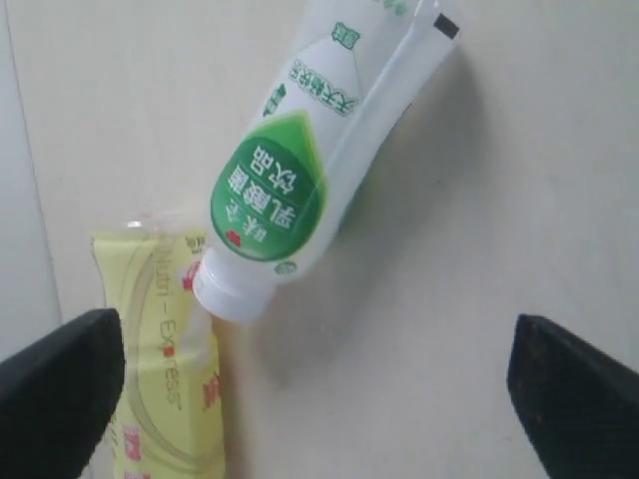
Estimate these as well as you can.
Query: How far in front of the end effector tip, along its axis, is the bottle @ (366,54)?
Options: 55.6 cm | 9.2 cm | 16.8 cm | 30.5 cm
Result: 9.2 cm
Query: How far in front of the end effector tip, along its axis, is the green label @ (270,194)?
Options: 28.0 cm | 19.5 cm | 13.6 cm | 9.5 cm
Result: 9.5 cm
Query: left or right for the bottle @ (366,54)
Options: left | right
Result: right
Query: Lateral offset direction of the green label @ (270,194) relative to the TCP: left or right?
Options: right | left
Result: left
